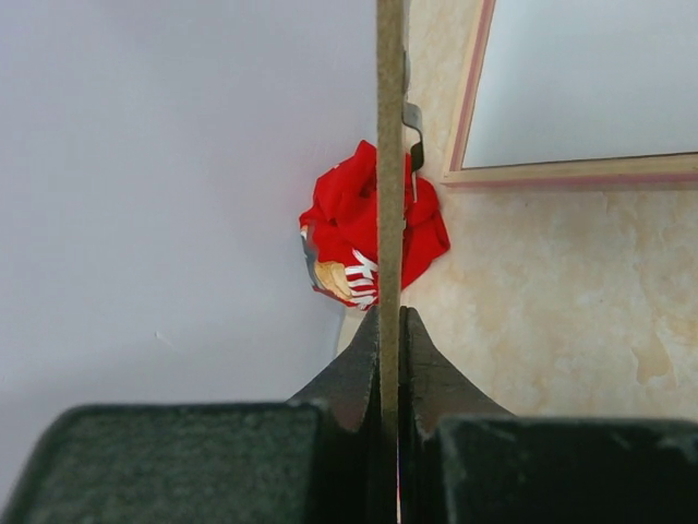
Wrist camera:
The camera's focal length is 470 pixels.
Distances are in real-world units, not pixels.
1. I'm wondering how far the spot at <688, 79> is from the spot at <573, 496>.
0.472 m
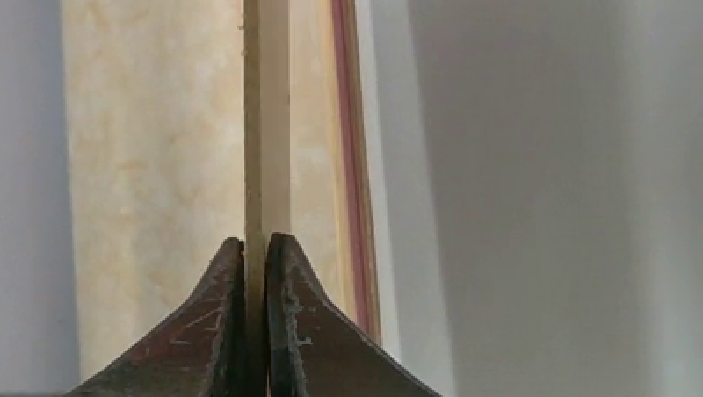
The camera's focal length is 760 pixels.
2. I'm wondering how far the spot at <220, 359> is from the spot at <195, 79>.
0.563 m
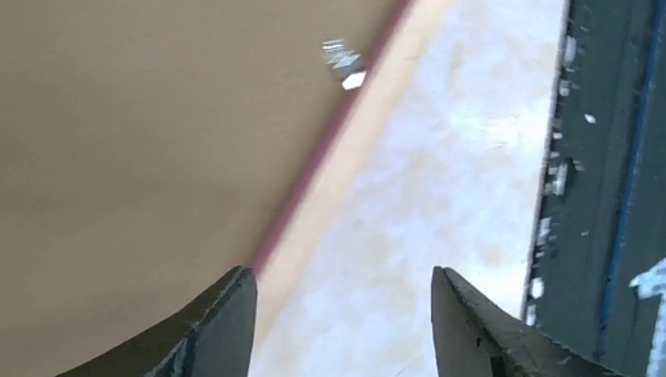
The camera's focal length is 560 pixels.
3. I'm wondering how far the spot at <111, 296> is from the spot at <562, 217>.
0.228 m
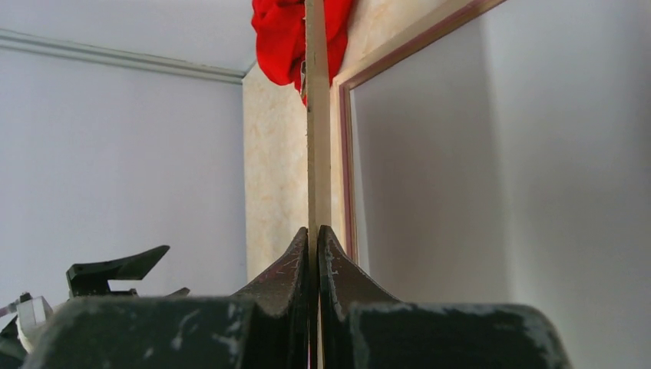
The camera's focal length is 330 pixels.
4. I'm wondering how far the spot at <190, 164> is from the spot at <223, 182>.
0.095 m
